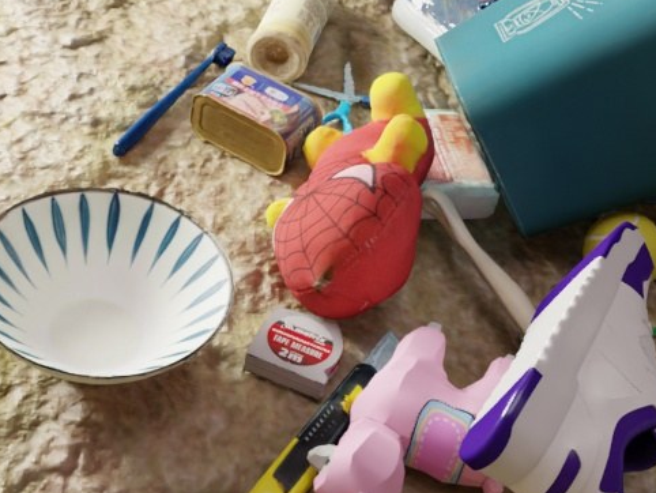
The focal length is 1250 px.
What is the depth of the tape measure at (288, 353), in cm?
88.5
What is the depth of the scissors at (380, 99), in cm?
113.8
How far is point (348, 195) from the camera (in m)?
0.899
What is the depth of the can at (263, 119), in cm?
105.3
